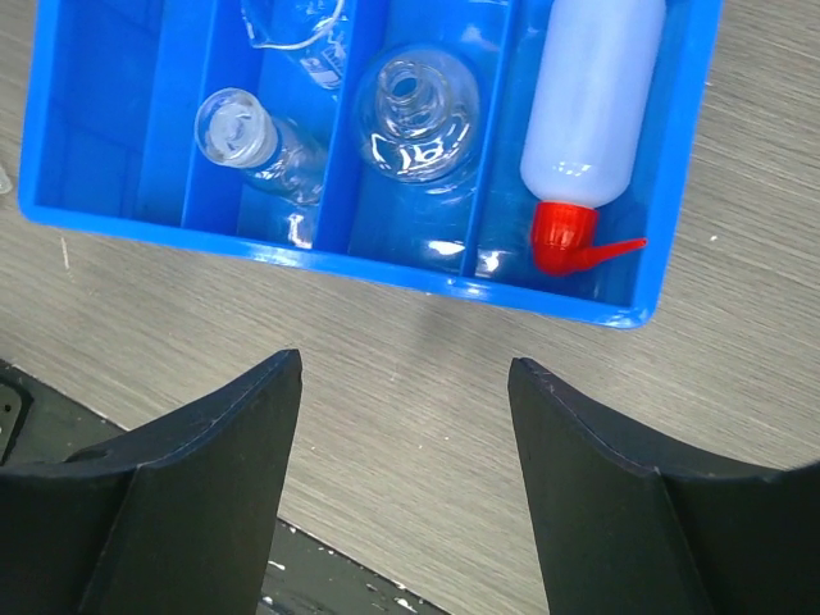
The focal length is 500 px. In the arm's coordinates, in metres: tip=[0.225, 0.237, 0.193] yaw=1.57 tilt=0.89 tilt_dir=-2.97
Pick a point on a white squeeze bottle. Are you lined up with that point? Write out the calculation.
White squeeze bottle: at (602, 44)
Where the gripper would land if lowered straight down: (462, 336)
Gap right in the picture ≈ 0.075 m
Gap up in the picture ≈ 0.151 m
Picture right, in the arm's axes = (cos(yaw), sin(yaw)) = (cos(1.57), sin(1.57)) = (0.001, 1.000)
Picture up, in the arm's axes = (-sin(yaw), cos(yaw)) = (-1.000, 0.001)
Move = gap right * picture right + gap up * picture up = 0.075 * (0.001, 1.000) + 0.151 * (-1.000, 0.001) = (-0.151, 0.075) m
Goal = tip + move = (0.225, 0.237) + (-0.151, 0.075) = (0.074, 0.312) m
Distance to move = sqrt((-0.151)^2 + 0.075^2) = 0.169 m
Lined up (within 0.02 m)? 0.169 >= 0.02, so no
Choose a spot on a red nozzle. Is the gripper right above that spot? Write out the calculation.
Red nozzle: at (561, 237)
Where the gripper would land if lowered straight down: (462, 336)
Gap right in the picture ≈ 0.057 m
Gap up in the picture ≈ 0.056 m
Picture right, in the arm's axes = (cos(yaw), sin(yaw)) = (cos(1.57), sin(1.57)) = (0.001, 1.000)
Picture up, in the arm's axes = (-sin(yaw), cos(yaw)) = (-1.000, 0.001)
Move = gap right * picture right + gap up * picture up = 0.057 * (0.001, 1.000) + 0.056 * (-1.000, 0.001) = (-0.056, 0.057) m
Goal = tip + move = (0.225, 0.237) + (-0.056, 0.057) = (0.169, 0.294) m
Distance to move = sqrt((-0.056)^2 + 0.057^2) = 0.080 m
Lined up (within 0.02 m)? 0.080 >= 0.02, so no
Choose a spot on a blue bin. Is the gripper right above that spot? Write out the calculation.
Blue bin: at (123, 71)
Where the gripper would land if lowered straight down: (462, 336)
Gap right in the picture ≈ -0.221 m
Gap up in the picture ≈ 0.172 m
Picture right, in the arm's axes = (cos(yaw), sin(yaw)) = (cos(1.57), sin(1.57)) = (0.001, 1.000)
Picture up, in the arm's axes = (-sin(yaw), cos(yaw)) = (-1.000, 0.001)
Move = gap right * picture right + gap up * picture up = -0.221 * (0.001, 1.000) + 0.172 * (-1.000, 0.001) = (-0.172, -0.221) m
Goal = tip + move = (0.225, 0.237) + (-0.172, -0.221) = (0.053, 0.016) m
Distance to move = sqrt((-0.172)^2 + (-0.221)^2) = 0.280 m
Lined up (within 0.02 m)? 0.280 >= 0.02, so no
